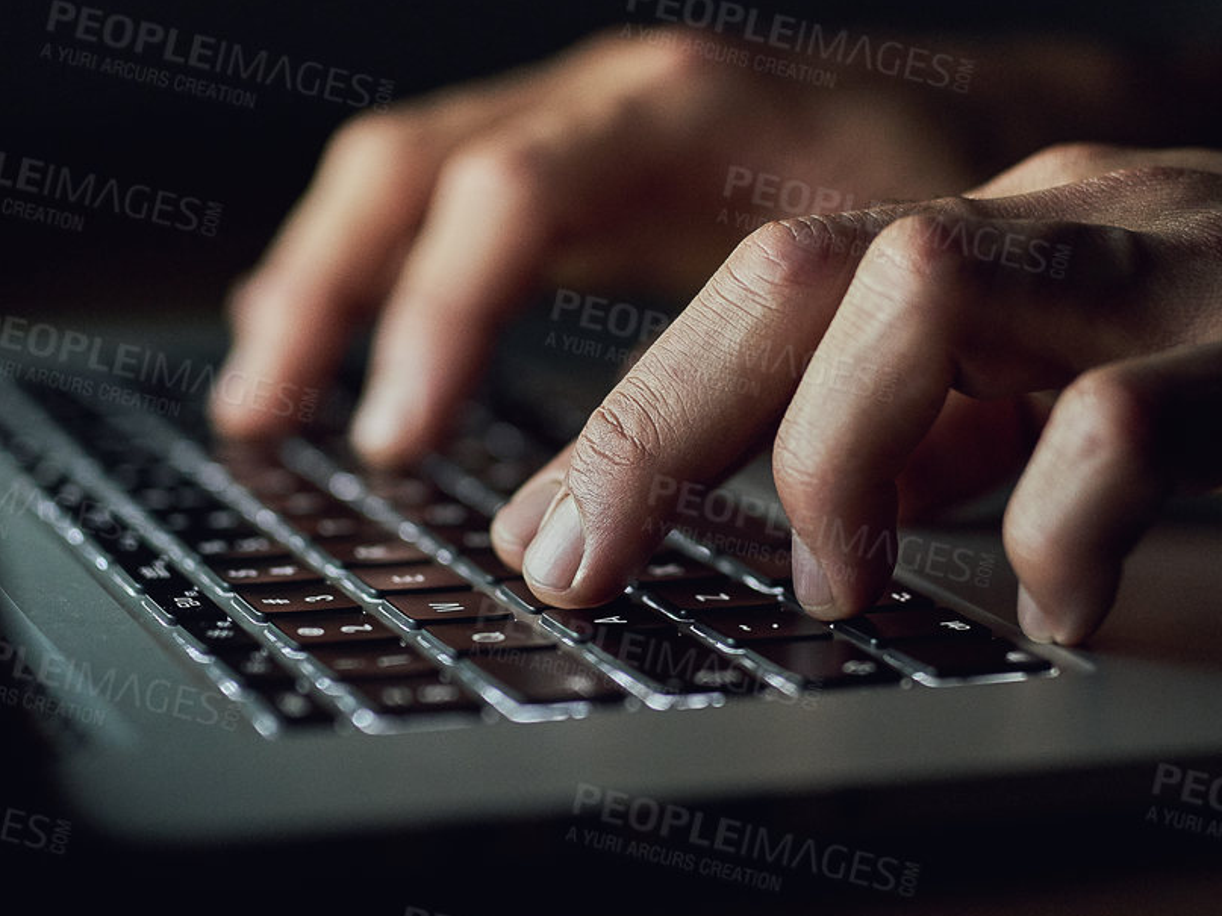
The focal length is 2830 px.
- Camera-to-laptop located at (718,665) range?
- Approx. 33.2 cm.
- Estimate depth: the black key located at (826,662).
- Approx. 33.3 cm.
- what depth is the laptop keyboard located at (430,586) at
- Approx. 36.4 cm.
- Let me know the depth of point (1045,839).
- Approx. 29.8 cm.
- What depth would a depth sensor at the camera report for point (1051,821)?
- Approx. 29.9 cm.
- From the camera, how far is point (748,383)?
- Approx. 36.3 cm.
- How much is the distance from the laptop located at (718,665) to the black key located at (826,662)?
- Approx. 1.3 cm.
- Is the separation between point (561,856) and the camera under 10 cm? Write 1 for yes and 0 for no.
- 0
